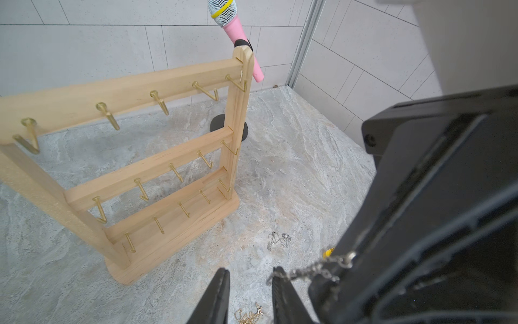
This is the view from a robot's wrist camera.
Aligning the claw with the gold hook near <101, 106> in the gripper's frame takes 111 millimeters to the left and 67 millimeters up.
The hand-frame displacement from the fingertips to the jewelry display stand near <150, 89> is 85 millimeters to the left, 76 millimeters up and 102 millimeters forward.
The end effector reaches the pink microphone near <227, 16> with its fingertips after moving 44 millimeters to the left, 173 millimeters up and 349 millimeters forward.
Along the camera's viewing axis, the gold hook near <101, 106> is 134 millimeters out.
